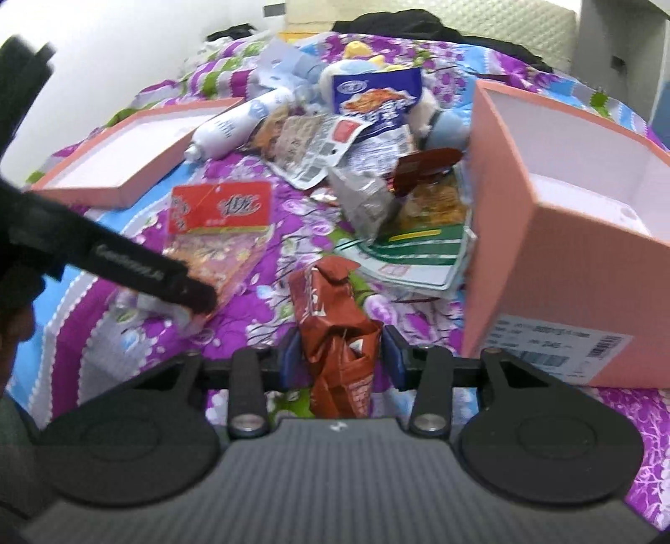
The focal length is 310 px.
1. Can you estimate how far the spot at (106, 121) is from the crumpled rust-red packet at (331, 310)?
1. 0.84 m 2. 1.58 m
2. 1.58 m
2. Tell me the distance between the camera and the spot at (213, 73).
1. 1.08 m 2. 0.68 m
2. 0.68 m
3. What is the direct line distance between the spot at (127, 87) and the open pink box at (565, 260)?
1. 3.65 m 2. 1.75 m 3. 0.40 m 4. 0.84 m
2. 1.75 m
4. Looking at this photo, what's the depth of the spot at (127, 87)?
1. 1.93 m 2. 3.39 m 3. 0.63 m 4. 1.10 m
4. 1.10 m
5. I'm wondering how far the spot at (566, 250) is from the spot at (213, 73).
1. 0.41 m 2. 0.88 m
2. 0.88 m
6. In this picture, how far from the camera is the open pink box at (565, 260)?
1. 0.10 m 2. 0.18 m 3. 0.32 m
1. 0.10 m
